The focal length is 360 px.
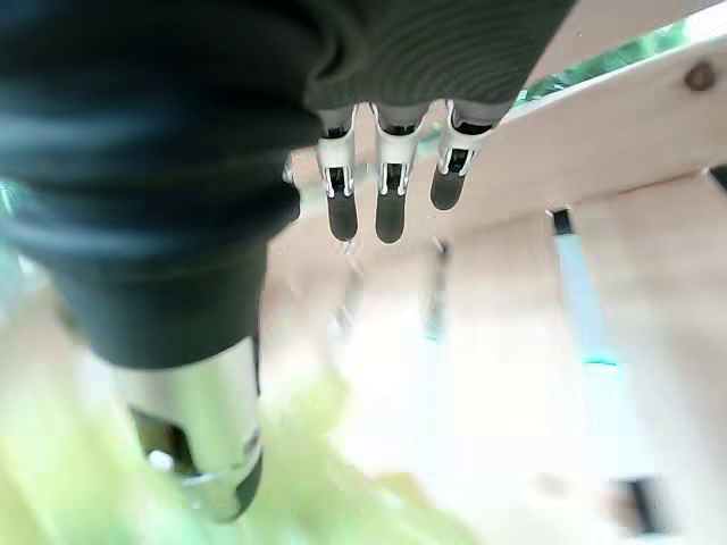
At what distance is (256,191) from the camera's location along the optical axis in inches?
2.36

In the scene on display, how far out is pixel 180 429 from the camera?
7.8 cm

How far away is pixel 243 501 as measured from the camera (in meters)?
0.10

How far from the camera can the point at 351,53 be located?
0.177 feet

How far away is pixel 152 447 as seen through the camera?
0.08 metres

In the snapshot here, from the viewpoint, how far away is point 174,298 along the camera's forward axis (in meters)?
0.06

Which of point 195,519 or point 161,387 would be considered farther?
point 195,519

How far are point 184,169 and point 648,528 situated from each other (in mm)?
202

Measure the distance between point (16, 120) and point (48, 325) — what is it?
19.5 cm

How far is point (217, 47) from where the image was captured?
0.143 ft

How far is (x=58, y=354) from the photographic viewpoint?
0.19m

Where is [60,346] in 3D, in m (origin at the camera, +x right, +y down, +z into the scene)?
(-0.150, 0.030, 0.189)

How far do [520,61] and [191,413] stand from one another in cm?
9.1

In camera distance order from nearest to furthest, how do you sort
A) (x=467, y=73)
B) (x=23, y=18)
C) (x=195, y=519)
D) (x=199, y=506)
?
(x=23, y=18) < (x=467, y=73) < (x=199, y=506) < (x=195, y=519)

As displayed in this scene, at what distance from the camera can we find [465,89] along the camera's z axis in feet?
0.22

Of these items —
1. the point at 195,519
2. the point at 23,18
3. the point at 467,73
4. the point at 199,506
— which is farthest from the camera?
the point at 195,519

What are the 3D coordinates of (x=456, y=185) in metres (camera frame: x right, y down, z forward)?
(0.047, -0.045, 0.153)

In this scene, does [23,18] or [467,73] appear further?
[467,73]

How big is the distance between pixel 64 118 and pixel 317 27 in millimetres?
34

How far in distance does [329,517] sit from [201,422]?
115 mm

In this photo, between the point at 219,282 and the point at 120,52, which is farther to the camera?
the point at 219,282

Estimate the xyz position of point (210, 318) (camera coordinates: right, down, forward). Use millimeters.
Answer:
(-25, 5, 66)
